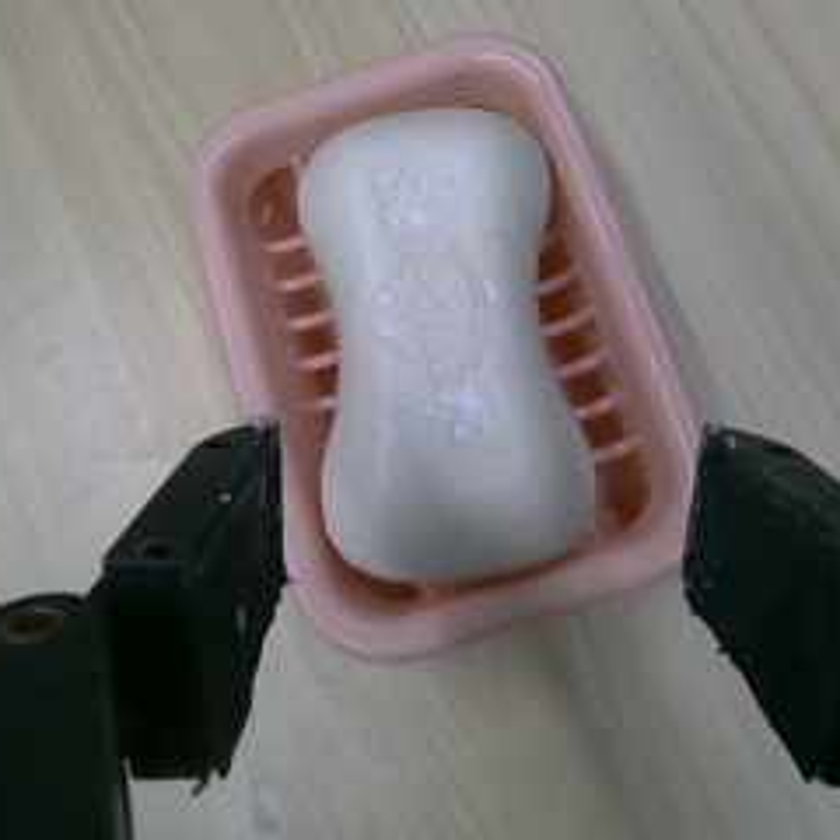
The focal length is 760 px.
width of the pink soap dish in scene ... 84 mm
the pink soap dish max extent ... 119 mm
